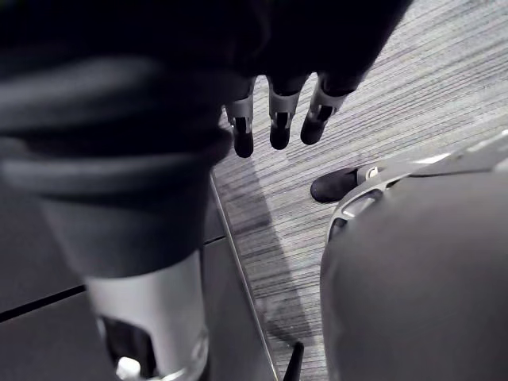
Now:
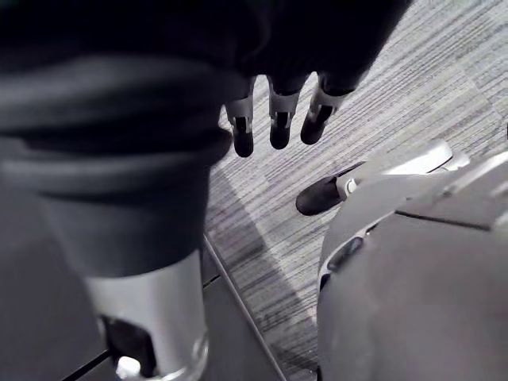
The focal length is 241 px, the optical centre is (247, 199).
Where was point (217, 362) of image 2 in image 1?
[210, 313]
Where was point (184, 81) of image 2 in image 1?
on the gripper
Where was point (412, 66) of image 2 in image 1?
[467, 70]
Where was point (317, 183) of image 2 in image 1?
[337, 172]
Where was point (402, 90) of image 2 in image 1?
[450, 93]
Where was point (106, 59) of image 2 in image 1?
on the gripper
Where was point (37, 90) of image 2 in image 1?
on the gripper
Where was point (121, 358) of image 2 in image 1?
on the gripper
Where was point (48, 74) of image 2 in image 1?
on the gripper
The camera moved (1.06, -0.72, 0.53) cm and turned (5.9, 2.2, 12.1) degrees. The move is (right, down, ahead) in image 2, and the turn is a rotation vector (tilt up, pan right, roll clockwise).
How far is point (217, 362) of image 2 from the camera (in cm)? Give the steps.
In image 1: (210, 313)
Lens distortion: small
Corrected for the turn = (210, 313) rotated by (-5.9, -2.2, -12.1) degrees = (227, 352)
Disparity in x = 227 − 217 = 10 px
Pixels from centre = 227 − 247 = -20 px
Depth = (focal length × move right − pixels from centre × move ahead) / disparity = (241 × 1.06 − (-20) × 0.53) / 10 = (255.46 − (-10.6)) / 10 = 266.06 / 10 = 26.6 cm
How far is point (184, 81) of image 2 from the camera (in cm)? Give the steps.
In image 1: it moves with the camera, so can't triangulate
Depth by eye ≈ 4.4 cm
